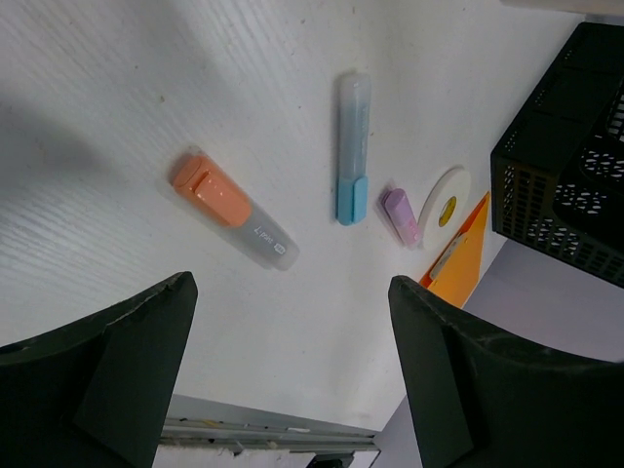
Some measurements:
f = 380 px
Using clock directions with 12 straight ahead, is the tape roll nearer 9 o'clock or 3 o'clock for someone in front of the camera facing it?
9 o'clock
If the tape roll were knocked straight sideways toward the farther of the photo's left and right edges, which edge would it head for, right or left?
left
